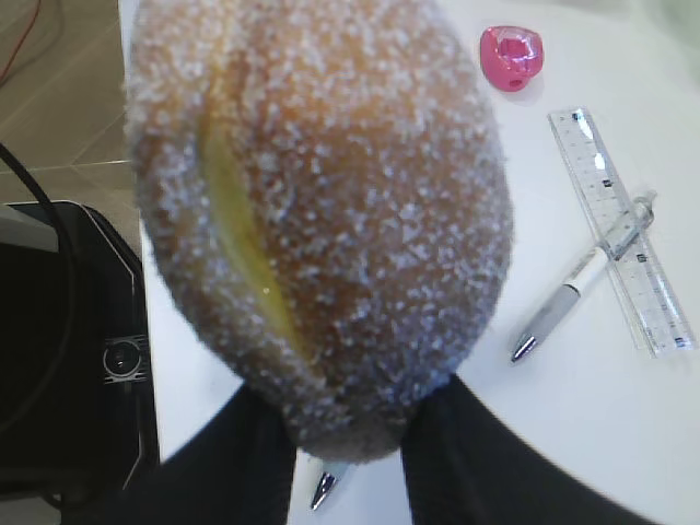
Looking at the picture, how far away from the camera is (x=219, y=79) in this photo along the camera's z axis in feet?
0.247

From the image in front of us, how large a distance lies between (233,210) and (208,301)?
13 mm

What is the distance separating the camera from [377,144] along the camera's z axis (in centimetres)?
7.3

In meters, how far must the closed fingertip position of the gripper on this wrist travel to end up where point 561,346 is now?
0.218

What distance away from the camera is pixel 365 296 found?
7.6cm

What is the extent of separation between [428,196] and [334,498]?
0.218 metres

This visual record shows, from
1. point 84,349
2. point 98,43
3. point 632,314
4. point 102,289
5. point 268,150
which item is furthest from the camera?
point 98,43

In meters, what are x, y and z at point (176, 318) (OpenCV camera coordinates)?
(-0.086, 0.038, 0.265)

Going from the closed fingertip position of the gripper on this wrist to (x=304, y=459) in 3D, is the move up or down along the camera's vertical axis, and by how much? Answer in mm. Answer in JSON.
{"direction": "down", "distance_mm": 77}

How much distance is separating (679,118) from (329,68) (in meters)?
0.387

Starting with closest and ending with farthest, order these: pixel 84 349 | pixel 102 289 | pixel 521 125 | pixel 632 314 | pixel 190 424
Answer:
pixel 190 424
pixel 632 314
pixel 521 125
pixel 84 349
pixel 102 289

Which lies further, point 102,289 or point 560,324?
point 102,289

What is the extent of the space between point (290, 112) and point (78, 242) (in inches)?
34.64

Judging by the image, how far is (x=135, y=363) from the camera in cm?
78.7

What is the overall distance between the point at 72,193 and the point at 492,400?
98.4 cm

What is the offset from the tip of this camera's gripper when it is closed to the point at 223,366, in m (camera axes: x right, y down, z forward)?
(-0.061, 0.035, 0.140)

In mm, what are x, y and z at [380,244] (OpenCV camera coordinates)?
(4, 0, 74)

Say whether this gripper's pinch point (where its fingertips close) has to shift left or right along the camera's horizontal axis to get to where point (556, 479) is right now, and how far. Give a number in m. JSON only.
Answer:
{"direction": "right", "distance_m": 0.027}

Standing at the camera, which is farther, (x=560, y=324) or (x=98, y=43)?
(x=98, y=43)

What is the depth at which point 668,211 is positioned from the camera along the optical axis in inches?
13.70

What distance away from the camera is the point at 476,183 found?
0.079m

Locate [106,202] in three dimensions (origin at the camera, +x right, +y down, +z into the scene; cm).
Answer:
(-47.1, -7.5, 104.0)

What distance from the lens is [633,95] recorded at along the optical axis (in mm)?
375

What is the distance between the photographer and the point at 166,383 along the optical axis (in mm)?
255

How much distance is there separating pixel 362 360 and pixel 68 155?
114.6cm

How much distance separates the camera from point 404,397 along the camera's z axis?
86mm

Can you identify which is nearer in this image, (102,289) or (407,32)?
(407,32)
